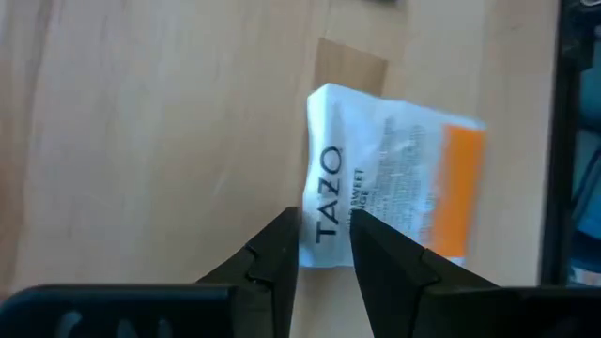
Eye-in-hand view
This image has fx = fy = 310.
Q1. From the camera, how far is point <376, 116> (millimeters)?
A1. 111 millimeters

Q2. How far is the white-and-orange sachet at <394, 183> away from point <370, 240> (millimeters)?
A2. 37 millimeters

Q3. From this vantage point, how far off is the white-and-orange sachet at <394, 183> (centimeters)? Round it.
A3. 12 centimeters

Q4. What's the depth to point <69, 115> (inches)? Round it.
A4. 3 inches

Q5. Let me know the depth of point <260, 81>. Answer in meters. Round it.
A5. 0.10 meters

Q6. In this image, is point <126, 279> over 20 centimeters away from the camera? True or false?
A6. False

